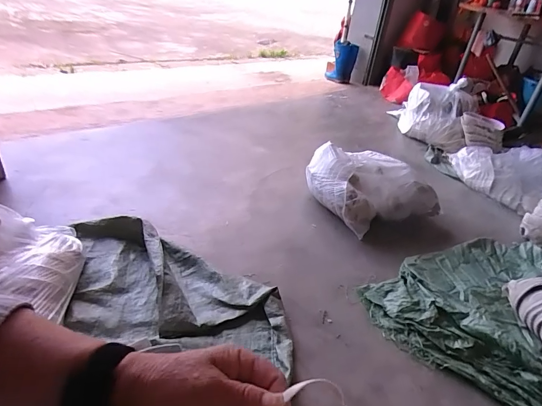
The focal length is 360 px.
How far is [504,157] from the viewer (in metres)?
1.840

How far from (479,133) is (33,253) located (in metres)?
2.186

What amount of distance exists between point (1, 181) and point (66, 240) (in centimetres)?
61.9

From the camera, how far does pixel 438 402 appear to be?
0.859 m

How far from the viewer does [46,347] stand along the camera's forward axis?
0.976 feet

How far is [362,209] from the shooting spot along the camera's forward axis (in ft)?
4.314

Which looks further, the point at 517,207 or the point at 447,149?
the point at 447,149

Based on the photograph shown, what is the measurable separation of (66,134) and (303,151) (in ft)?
3.747

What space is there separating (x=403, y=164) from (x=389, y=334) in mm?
810

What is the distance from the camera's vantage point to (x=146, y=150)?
5.639 ft

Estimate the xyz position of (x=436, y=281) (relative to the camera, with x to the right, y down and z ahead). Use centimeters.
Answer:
(55.5, 26.4, 118.5)

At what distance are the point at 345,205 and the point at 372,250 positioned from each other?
0.641ft

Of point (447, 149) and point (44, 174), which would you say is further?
point (447, 149)

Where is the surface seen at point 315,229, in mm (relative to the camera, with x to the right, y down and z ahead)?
(177, 101, 1401)

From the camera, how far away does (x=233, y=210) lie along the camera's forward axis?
144.3 centimetres

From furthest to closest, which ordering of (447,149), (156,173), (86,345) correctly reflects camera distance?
1. (447,149)
2. (156,173)
3. (86,345)

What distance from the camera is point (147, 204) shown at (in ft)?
4.545

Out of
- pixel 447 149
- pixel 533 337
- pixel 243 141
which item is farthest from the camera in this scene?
pixel 447 149

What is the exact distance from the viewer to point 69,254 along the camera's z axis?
39.32 inches

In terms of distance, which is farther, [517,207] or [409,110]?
[409,110]

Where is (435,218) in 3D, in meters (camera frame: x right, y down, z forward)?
(0.690, 0.066, 1.477)

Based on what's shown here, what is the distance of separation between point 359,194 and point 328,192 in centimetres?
13.1

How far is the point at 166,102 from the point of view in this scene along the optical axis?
2.267 m
